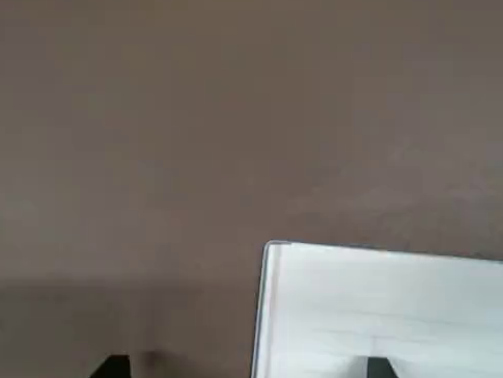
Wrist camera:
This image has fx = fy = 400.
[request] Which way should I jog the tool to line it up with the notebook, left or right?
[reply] Right.
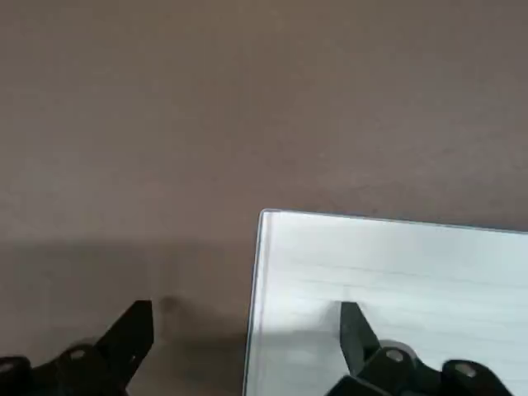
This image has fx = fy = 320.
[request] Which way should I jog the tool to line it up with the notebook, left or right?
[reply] Right.
